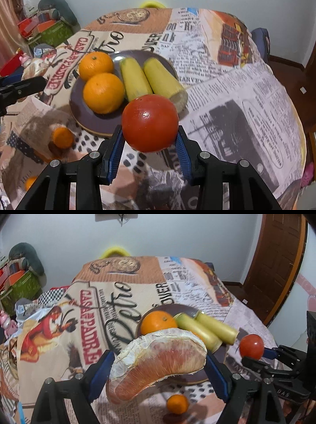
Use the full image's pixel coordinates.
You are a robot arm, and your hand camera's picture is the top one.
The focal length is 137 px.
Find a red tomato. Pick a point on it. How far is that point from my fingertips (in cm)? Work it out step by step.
Where the fingertips would meet: at (149, 133), depth ~ 12.9 cm
Red tomato: at (150, 123), depth ~ 9.5 cm
Ahead = object depth - fingertip depth = 9.5 - 12.9 = -3.4 cm
Right of the fingertips ~ 0.0 cm
Down from the fingertips ~ -1.7 cm
Distance = sqrt(ahead**2 + right**2 + down**2) = sqrt((-3.4)**2 + 0.0**2 + (-1.7)**2) = 3.8 cm
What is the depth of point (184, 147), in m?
0.085
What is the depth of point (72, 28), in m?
1.339
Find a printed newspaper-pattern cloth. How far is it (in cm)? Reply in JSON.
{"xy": [230, 86], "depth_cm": 21.4}
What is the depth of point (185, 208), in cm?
11.3
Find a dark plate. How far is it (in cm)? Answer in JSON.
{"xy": [86, 115], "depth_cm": 20.3}
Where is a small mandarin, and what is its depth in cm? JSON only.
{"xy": [62, 137], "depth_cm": 16.7}
